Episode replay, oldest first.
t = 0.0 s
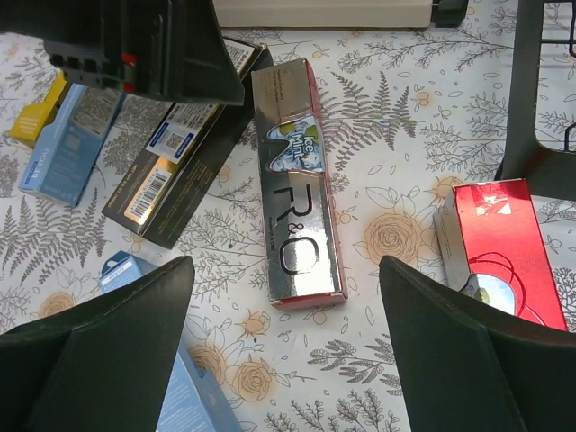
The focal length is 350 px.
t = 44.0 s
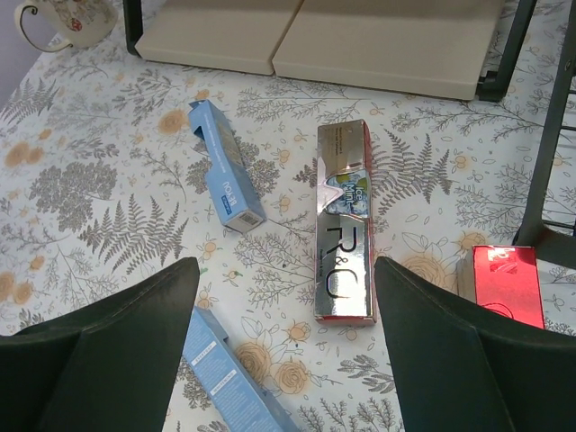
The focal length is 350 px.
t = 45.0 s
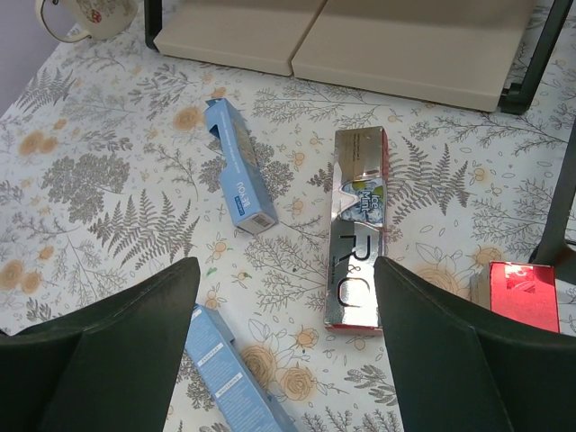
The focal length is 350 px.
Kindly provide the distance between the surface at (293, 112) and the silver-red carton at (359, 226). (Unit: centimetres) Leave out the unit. 19.0
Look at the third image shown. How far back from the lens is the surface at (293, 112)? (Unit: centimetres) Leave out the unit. 42.4
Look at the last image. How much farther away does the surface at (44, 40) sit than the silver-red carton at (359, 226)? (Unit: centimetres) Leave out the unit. 35.7
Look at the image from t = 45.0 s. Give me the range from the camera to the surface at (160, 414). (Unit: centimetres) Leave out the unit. 10.9
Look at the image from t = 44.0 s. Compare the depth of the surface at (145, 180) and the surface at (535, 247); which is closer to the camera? surface at (535, 247)
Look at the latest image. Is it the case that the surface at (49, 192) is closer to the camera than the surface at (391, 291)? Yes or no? No
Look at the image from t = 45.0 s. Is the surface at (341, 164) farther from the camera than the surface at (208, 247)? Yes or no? No
